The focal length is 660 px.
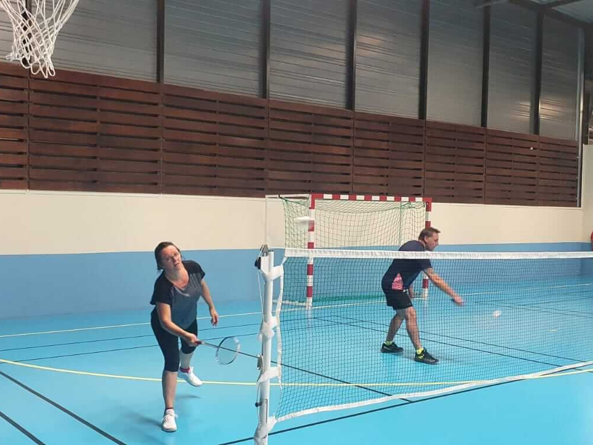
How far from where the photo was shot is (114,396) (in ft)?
23.1

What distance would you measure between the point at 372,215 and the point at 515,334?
20.8 ft

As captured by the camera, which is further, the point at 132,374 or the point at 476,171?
the point at 476,171

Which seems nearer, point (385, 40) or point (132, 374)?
point (132, 374)

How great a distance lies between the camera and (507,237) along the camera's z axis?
64.1 ft

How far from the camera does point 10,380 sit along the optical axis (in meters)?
7.61

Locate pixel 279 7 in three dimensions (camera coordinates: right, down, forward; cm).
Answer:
(-39, -504, 1540)

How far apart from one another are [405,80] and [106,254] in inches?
362

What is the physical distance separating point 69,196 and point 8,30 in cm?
321

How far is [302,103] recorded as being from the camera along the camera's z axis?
51.5 feet

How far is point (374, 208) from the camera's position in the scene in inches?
646

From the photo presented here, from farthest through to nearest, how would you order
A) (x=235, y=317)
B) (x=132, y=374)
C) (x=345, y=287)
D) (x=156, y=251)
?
(x=345, y=287), (x=235, y=317), (x=132, y=374), (x=156, y=251)

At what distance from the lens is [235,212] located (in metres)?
14.6

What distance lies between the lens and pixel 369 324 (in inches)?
470

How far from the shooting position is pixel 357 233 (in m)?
16.4

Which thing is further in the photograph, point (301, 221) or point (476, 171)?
point (476, 171)

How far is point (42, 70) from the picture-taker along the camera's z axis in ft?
40.8

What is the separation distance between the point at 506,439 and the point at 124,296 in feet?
30.2

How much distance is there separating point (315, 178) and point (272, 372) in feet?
38.5

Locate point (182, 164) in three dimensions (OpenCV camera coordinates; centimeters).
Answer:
(-240, -122, 1395)

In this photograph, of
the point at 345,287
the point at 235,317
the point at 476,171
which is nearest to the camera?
the point at 235,317

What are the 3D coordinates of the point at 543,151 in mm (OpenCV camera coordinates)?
(7798, -2229, 20444)

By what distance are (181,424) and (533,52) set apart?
17875 millimetres
